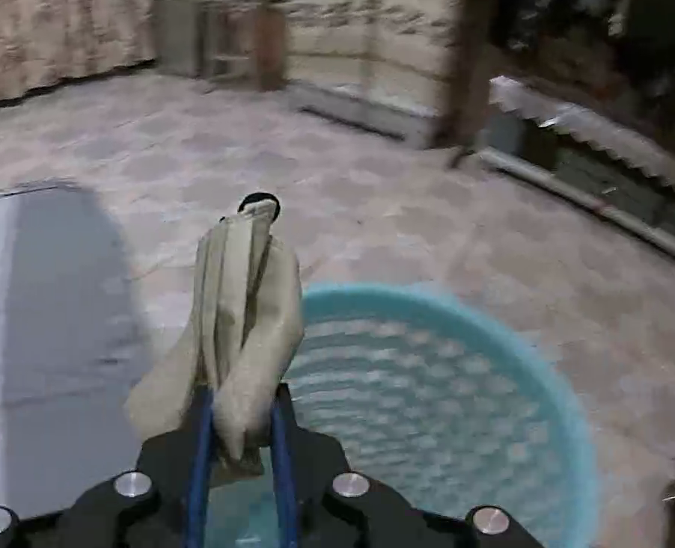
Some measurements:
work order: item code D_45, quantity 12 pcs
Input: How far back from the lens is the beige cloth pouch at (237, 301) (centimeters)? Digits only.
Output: 12.0
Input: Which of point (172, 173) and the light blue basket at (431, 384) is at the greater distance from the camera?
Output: point (172, 173)
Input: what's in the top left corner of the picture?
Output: it's a patterned, beige-pink fabric that looks like a curtain.
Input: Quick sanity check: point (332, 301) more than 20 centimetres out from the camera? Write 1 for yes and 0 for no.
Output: 1
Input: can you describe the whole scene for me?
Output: a gripper with blue-lined jaws is holding up a bunched beige cloth item with a dark loop at the top. below it is a light blue plastic basket with holes in its sides, next to a flat grey surface on the left. the floor behind has a patterned, stone-like look, with patterned curtain-like fabric and some furniture at the back.
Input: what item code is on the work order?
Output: D_45
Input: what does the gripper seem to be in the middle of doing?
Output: it looks like it's moving a piece of fabric, either into or out of a basket.
